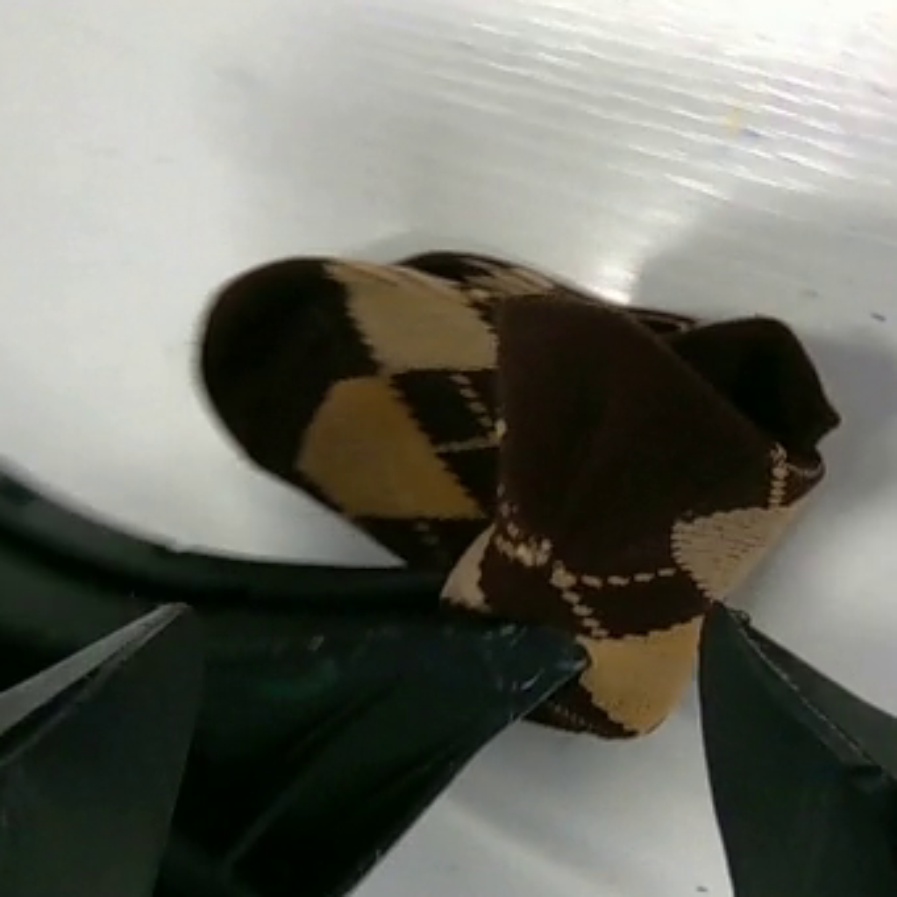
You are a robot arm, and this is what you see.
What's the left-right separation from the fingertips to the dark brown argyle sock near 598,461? 24 mm to the right
